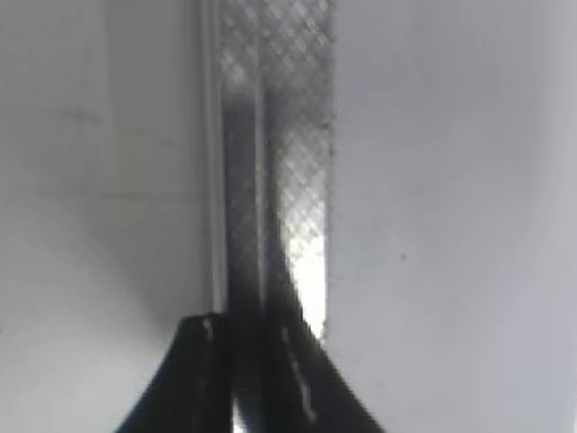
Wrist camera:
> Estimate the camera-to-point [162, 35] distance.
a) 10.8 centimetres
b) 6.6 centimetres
a
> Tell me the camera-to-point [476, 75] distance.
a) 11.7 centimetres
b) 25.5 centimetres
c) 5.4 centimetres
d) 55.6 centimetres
a
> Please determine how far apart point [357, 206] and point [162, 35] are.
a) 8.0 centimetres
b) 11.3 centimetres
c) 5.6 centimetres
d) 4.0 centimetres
d
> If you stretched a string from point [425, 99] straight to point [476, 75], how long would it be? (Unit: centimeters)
0.8 centimetres
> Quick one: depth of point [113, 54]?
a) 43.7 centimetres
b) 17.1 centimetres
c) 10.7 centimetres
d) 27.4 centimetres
c
